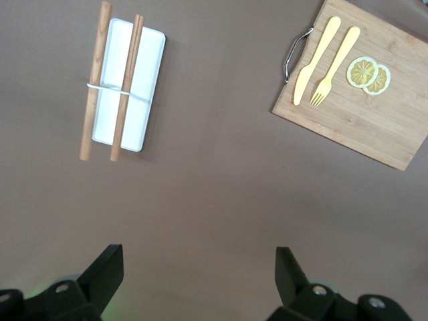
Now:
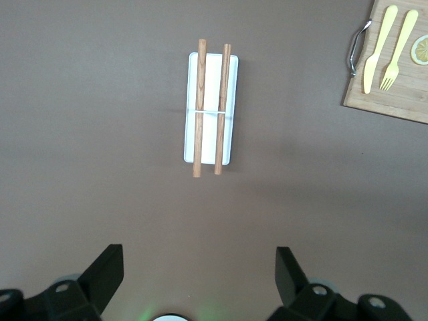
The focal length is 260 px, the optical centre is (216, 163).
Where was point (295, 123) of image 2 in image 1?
[218, 121]
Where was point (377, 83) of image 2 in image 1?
[308, 96]
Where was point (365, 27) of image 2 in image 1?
[306, 34]
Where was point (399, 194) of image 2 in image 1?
[313, 214]
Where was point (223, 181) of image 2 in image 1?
[133, 168]
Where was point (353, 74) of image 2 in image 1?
[286, 81]
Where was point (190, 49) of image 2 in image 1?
[113, 14]
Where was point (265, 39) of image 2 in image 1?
[200, 21]
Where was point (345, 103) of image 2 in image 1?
[273, 111]
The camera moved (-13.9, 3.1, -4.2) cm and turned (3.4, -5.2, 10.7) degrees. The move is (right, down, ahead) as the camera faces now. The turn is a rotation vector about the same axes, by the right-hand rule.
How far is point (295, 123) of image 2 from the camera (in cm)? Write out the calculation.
Same point in image 1: (218, 121)
Lens distortion: small
With the camera's turn undone = (218, 121) rotated by (-3.4, 5.2, -10.7) degrees = (235, 135)
Parallax in x = 235 - 295 = -60 px
Pixels from centre = 235 - 216 = 19 px
Depth = (focal length × move right - pixels from centre × move ahead) / parallax = (260 × (-13.9) - 19 × (-4.2)) / (-60) = (-3614 - (-79.8)) / (-60) = -3534.2 / (-60) = 58.9 cm
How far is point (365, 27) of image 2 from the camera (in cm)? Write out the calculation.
Same point in image 1: (306, 34)
Lens distortion: small
With the camera's turn undone = (306, 34) rotated by (-3.4, 5.2, -10.7) degrees = (306, 32)
Parallax in x = 306 - 365 = -59 px
Pixels from centre = 306 - 216 = 90 px
Depth = (focal length × move right - pixels from centre × move ahead) / parallax = (260 × (-13.9) - 90 × (-4.2)) / (-59) = (-3614 - (-378)) / (-59) = -3236 / (-59) = 54.8 cm
